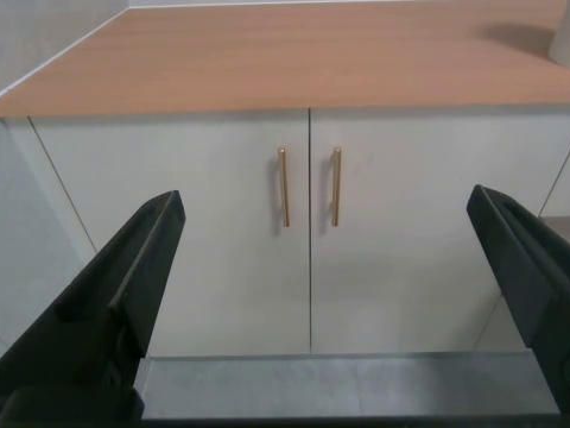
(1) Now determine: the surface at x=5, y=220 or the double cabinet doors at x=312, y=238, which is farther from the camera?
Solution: The double cabinet doors at x=312, y=238.
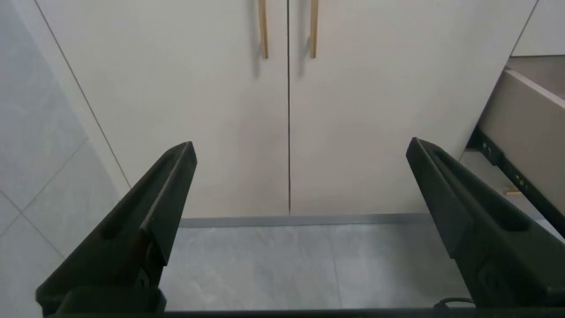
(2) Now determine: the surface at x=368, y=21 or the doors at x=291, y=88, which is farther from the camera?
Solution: The doors at x=291, y=88.
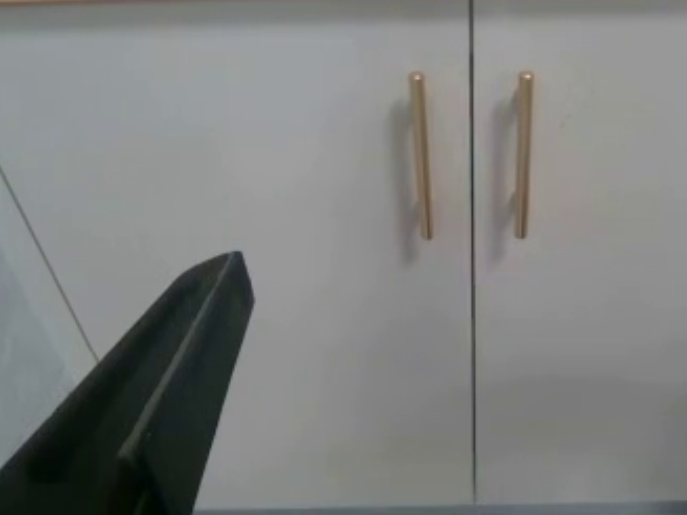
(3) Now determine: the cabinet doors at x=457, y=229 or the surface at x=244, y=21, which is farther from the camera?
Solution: The cabinet doors at x=457, y=229.
